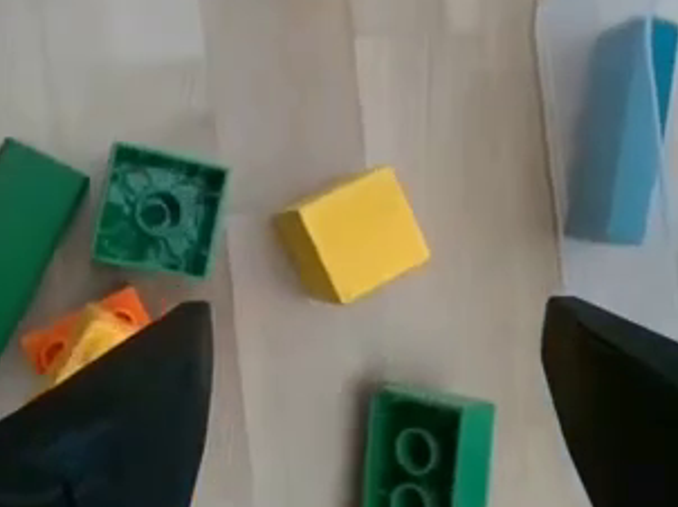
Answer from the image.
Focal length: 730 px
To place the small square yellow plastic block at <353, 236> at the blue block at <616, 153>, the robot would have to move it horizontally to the right in the image.
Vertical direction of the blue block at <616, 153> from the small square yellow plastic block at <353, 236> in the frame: up
